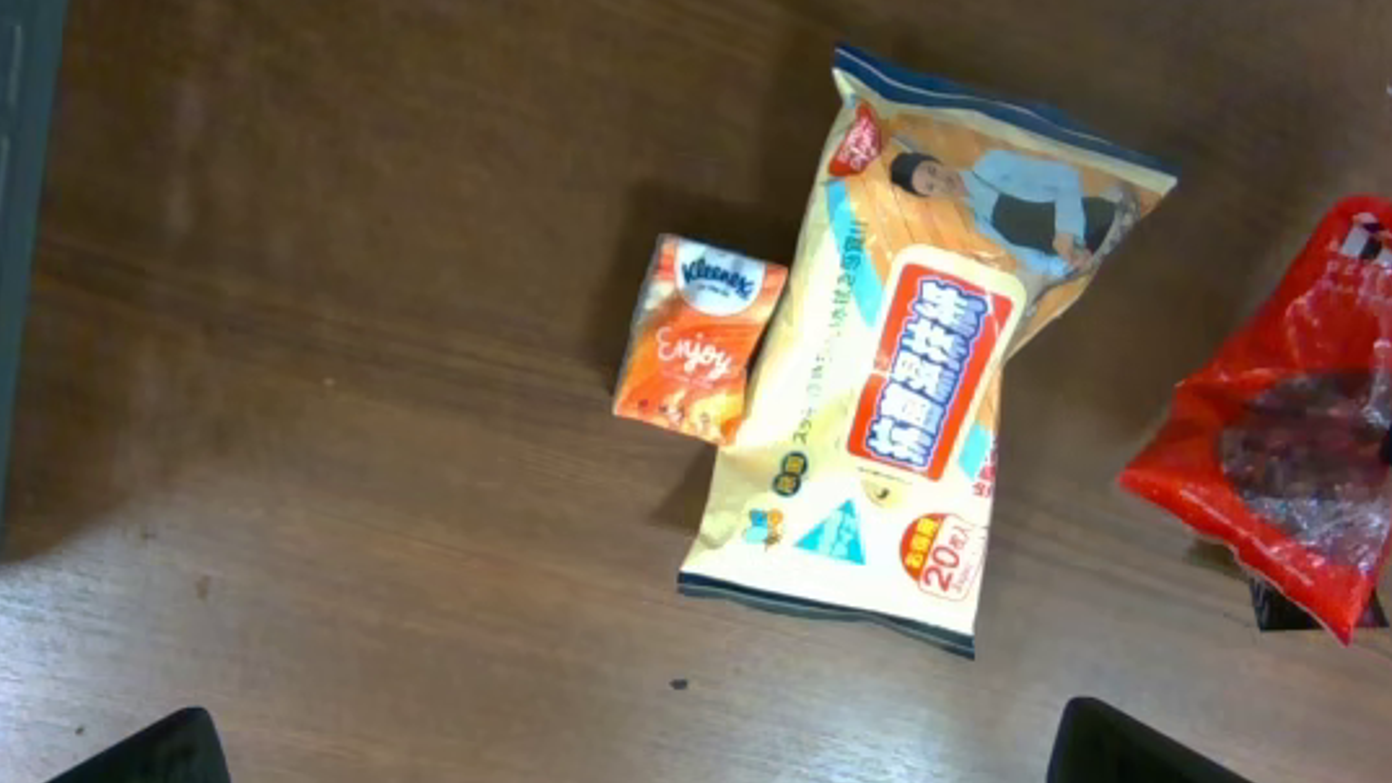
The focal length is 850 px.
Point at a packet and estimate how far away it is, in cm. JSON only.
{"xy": [981, 203], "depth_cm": 32.2}
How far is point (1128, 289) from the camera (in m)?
0.37
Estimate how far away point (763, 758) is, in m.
0.40
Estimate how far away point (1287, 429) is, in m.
0.32
